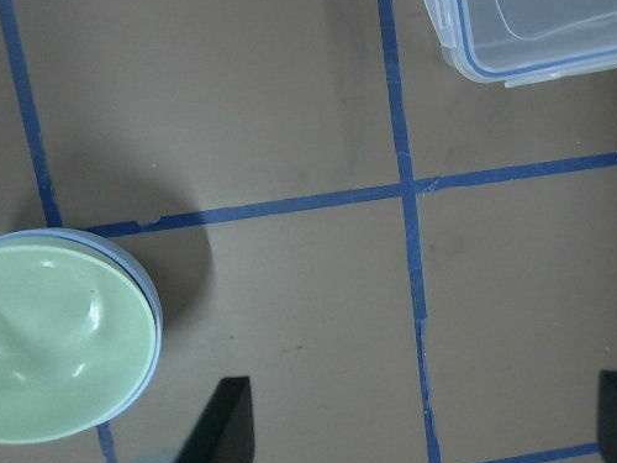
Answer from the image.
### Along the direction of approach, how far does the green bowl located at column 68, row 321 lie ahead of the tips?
The green bowl located at column 68, row 321 is 226 millimetres ahead.

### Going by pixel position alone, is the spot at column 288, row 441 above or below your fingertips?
In the photo, the spot at column 288, row 441 is below the fingertips.

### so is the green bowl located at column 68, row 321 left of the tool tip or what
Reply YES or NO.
YES.

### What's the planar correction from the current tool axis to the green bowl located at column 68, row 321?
Shift 225 millimetres left and 65 millimetres down.

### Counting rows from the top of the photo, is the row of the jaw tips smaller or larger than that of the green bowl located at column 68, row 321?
The row number is larger for the jaw tips.

